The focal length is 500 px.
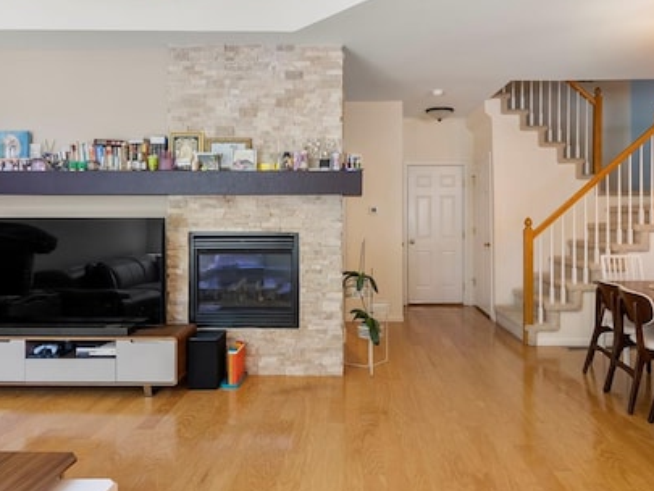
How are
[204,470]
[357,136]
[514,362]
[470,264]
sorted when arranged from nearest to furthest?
[204,470], [514,362], [357,136], [470,264]

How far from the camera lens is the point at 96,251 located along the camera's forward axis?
3.91 meters

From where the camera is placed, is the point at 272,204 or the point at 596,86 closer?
the point at 272,204

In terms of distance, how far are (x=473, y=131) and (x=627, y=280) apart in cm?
320

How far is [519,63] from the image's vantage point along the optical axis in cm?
437

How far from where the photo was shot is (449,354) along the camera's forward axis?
4719 millimetres

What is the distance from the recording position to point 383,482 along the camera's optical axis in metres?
2.48

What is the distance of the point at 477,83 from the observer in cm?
506

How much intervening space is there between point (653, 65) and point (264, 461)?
15.3 feet

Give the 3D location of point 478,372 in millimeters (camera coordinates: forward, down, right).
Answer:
(4167, 1060, 1281)

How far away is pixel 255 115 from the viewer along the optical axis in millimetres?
4049

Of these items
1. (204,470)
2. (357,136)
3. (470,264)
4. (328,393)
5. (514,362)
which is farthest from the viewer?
(470,264)

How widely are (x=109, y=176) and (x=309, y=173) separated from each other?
1533mm

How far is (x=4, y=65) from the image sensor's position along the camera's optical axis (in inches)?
166

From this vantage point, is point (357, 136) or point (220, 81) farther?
point (357, 136)

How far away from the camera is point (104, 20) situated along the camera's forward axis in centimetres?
369

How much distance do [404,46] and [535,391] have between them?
2885 millimetres

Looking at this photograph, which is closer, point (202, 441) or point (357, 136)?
point (202, 441)

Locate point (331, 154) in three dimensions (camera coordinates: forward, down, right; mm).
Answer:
(3972, -737, 44)

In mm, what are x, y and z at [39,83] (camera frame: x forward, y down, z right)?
(4205, -1354, -2377)

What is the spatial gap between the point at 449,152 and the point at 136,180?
4.70 metres

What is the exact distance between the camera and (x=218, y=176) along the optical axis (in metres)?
3.84

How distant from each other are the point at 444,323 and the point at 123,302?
12.2ft
